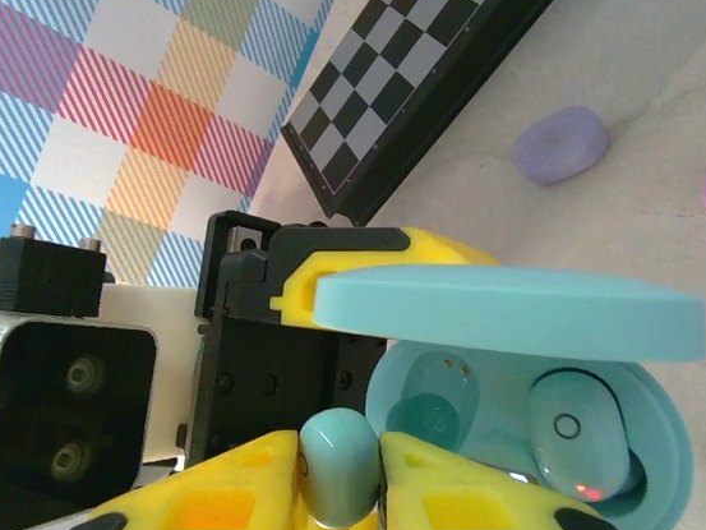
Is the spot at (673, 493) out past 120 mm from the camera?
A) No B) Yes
A) No
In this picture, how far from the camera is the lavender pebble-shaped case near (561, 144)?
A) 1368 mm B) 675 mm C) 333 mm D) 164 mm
C) 333 mm
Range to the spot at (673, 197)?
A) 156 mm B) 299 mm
B) 299 mm
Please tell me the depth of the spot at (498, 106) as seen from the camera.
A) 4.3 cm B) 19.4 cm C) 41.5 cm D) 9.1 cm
C) 41.5 cm
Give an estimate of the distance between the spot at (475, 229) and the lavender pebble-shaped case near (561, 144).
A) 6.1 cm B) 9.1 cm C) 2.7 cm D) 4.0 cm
B) 9.1 cm
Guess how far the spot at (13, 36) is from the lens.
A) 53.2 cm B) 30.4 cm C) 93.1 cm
A) 53.2 cm
